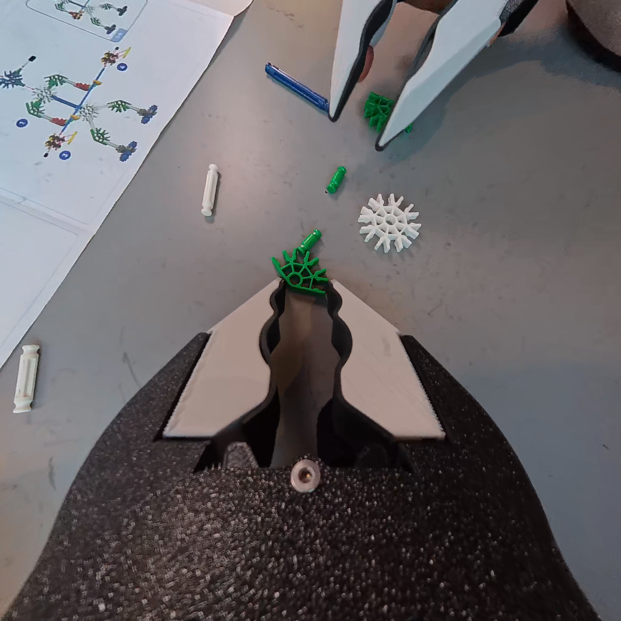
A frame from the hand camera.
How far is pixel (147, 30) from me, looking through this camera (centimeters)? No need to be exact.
Approximately 19 centimetres.
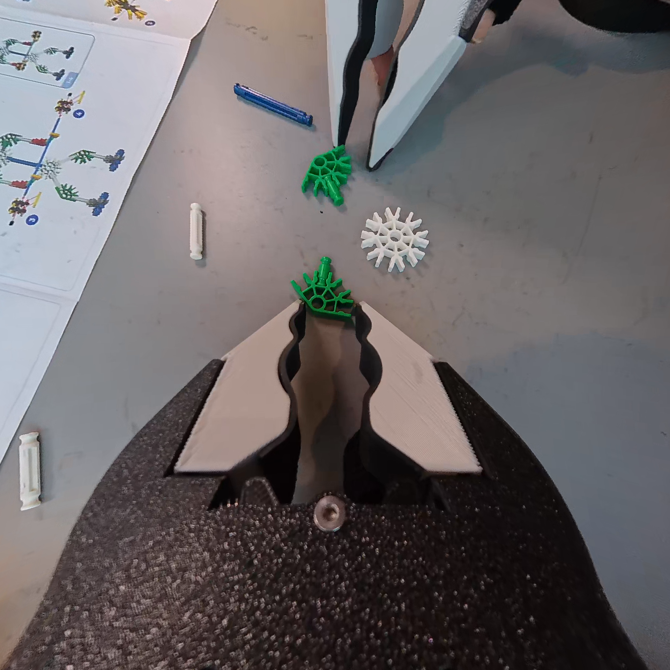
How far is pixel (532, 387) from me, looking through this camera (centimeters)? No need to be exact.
Approximately 15 centimetres.
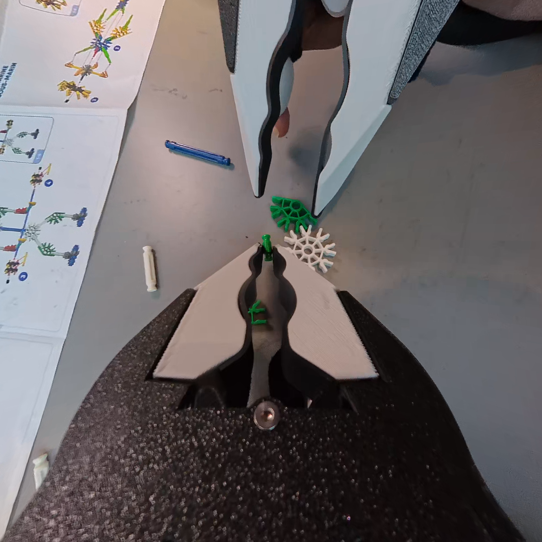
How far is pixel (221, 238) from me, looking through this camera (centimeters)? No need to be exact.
Approximately 17 centimetres.
